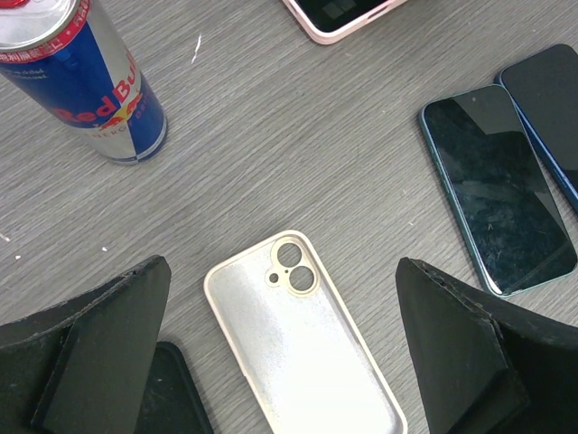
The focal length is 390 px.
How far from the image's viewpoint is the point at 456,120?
279 mm

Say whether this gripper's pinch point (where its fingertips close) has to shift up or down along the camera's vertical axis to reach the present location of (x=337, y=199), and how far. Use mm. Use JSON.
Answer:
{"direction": "up", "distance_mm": 31}

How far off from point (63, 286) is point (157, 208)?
78mm

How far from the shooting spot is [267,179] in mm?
276

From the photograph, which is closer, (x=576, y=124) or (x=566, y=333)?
(x=566, y=333)

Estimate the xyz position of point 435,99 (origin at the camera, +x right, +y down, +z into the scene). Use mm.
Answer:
(111, -89, 292)

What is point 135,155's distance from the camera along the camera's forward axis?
0.259m

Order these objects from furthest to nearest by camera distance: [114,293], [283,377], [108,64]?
[283,377] → [108,64] → [114,293]

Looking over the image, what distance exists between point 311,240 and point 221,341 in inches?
3.50

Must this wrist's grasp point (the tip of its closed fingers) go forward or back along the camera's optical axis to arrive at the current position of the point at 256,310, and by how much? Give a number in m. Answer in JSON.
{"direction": "forward", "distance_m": 0.108}

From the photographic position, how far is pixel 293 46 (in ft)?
0.973

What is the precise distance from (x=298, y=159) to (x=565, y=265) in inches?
7.88

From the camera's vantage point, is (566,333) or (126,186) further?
(126,186)

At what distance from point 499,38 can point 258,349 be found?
0.982 ft

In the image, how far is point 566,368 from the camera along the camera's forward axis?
5.9 centimetres

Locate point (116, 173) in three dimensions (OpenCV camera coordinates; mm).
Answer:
(-120, -31, 273)

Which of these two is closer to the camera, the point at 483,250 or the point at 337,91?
the point at 483,250

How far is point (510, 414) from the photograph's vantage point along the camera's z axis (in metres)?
0.075

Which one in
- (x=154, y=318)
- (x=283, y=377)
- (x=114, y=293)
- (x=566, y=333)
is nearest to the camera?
(x=566, y=333)

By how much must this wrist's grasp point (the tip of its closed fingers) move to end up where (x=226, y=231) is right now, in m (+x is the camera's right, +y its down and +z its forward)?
(-0.042, -0.009, 0.118)

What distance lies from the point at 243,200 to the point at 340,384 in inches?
5.42

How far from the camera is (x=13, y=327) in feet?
0.272

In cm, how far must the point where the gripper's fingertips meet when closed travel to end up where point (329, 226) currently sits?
12.5

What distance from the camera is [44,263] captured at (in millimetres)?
259

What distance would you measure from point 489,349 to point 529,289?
0.739 ft

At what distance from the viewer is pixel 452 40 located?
0.303 metres

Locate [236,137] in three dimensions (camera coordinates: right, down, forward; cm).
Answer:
(-3.8, -5.7, 28.1)
